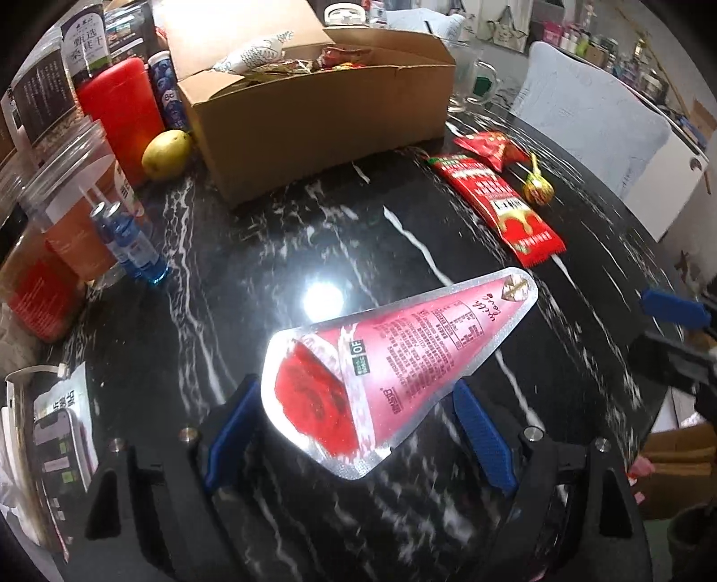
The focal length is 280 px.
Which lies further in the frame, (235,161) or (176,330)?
(235,161)

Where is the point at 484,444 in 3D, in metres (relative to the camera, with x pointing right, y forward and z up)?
(0.044, 0.078, -0.049)

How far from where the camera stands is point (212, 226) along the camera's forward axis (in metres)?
0.176

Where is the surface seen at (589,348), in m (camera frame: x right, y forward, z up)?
(0.148, 0.126, -0.029)

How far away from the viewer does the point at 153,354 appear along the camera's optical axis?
0.125 m

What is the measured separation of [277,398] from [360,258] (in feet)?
0.298

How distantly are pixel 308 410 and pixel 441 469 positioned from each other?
2.51 inches

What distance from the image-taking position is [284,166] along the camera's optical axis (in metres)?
0.182

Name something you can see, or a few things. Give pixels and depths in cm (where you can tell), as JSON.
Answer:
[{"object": "pink cone-shaped snack pouch", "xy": [385, 366], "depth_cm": 11.4}, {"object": "pear", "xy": [165, 154], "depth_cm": 18.2}, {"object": "phone", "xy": [62, 442]}]

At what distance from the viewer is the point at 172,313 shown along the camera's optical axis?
0.457 ft

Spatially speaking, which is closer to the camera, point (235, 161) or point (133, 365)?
point (133, 365)

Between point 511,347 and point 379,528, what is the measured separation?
111 millimetres

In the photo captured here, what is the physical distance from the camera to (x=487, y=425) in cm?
7.8

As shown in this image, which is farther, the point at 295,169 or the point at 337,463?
the point at 295,169

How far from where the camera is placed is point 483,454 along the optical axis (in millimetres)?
77

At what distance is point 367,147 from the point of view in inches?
8.26

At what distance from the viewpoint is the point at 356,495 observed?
9.5 cm

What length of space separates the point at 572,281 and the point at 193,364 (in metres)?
0.248
